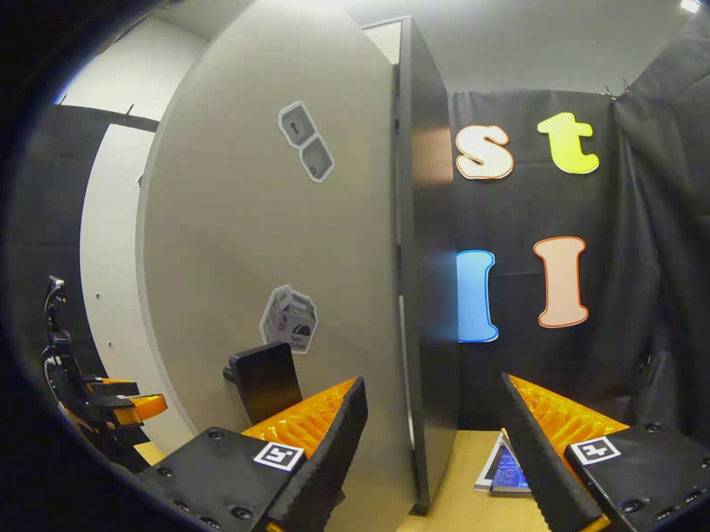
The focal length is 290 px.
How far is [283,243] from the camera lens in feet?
0.541

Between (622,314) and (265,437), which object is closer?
(265,437)

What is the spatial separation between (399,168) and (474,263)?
0.511 metres

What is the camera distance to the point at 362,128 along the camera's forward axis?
22.9cm

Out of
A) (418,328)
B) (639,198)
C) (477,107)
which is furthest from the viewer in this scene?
(477,107)

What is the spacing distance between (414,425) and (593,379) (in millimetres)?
734

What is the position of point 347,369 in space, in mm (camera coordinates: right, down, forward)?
(-10, 91, 208)

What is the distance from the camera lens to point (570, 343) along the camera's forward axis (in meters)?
0.611

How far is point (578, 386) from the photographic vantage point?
594mm

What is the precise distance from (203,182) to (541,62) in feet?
4.093

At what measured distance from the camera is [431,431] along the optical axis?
30.9 cm

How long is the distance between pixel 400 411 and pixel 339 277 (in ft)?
0.647

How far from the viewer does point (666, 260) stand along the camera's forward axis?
396mm

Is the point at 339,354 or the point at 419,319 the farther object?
the point at 419,319

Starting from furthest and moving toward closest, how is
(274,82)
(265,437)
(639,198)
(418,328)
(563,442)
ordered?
(639,198) → (418,328) → (274,82) → (265,437) → (563,442)

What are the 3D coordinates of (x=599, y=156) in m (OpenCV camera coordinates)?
(0.722, -0.400, 0.559)

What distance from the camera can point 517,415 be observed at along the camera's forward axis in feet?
0.287

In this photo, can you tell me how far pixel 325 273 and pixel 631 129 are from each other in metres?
0.996

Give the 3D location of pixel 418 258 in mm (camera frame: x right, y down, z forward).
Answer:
(64, -9, 281)

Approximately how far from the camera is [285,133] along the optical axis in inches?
6.25

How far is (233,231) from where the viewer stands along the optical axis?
0.445ft

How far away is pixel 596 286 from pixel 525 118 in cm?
65.1

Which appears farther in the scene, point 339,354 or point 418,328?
point 418,328
